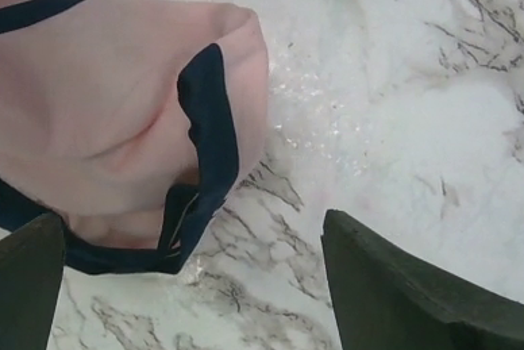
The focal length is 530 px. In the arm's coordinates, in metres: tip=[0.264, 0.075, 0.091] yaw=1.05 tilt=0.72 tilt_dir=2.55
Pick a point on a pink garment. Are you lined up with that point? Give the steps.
Pink garment: at (64, 97)
Spot straight below the gripper: (189, 190)
Error right in the picture ~ -0.044 m
Error up in the picture ~ 0.034 m
Picture right, in the arm's axes = (cos(yaw), sin(yaw)) = (cos(1.05), sin(1.05)) = (0.498, 0.867)
Picture up, in the arm's axes = (-sin(yaw), cos(yaw)) = (-0.867, 0.498)
Move = error right * picture right + error up * picture up = -0.044 * (0.498, 0.867) + 0.034 * (-0.867, 0.498) = (-0.051, -0.021) m
Goal = tip + move = (0.264, 0.075) + (-0.051, -0.021) = (0.213, 0.054) m
Length of the move = sqrt((-0.051)**2 + (-0.021)**2) = 0.055 m
Lined up (within 0.02 m)? 0.055 >= 0.02, so no
